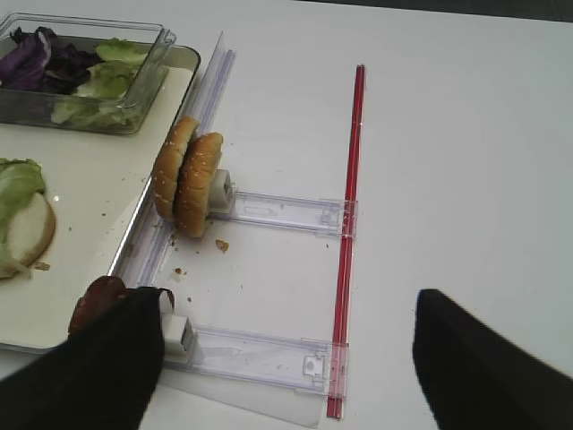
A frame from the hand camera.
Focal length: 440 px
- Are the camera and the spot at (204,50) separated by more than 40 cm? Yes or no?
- yes
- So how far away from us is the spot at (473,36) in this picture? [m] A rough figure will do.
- around 0.58 m
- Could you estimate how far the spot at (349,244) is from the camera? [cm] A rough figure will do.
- around 39 cm
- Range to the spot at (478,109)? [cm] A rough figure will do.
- around 49 cm
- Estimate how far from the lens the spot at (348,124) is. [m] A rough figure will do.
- around 0.48 m
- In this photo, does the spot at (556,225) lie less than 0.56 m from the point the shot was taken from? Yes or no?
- yes
